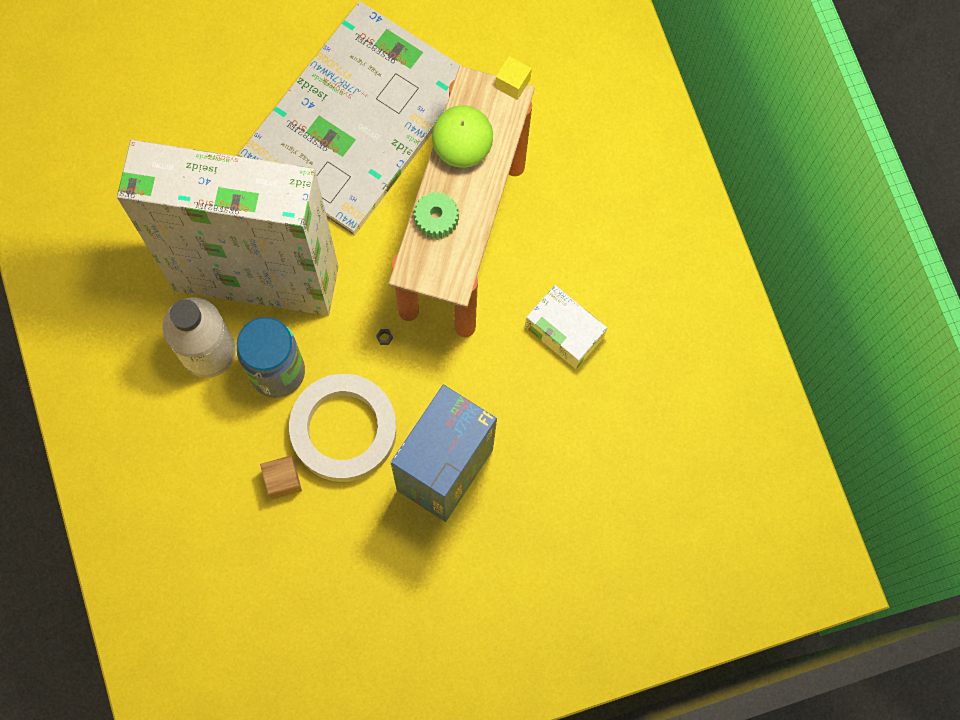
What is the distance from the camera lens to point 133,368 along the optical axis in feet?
5.227

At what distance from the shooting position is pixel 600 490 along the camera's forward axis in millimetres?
1567

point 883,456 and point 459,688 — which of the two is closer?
point 459,688

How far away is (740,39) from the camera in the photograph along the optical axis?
1.684m

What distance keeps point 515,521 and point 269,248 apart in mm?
400

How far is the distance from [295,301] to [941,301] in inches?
26.40

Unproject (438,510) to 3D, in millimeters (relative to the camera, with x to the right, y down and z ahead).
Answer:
(-43, 156, 1505)

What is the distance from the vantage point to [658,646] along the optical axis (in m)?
1.525

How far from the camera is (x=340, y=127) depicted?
5.419ft

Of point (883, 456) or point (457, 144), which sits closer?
point (457, 144)

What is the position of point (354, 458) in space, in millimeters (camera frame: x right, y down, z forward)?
(-134, 105, 1547)

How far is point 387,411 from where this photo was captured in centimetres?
156.1

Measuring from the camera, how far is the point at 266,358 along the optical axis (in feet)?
4.850

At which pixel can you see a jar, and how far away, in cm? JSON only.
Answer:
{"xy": [270, 357], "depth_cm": 147.9}

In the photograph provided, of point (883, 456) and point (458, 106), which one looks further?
point (883, 456)

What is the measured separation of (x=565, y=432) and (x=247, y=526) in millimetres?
358

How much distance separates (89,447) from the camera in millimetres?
1570

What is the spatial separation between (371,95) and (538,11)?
0.228m
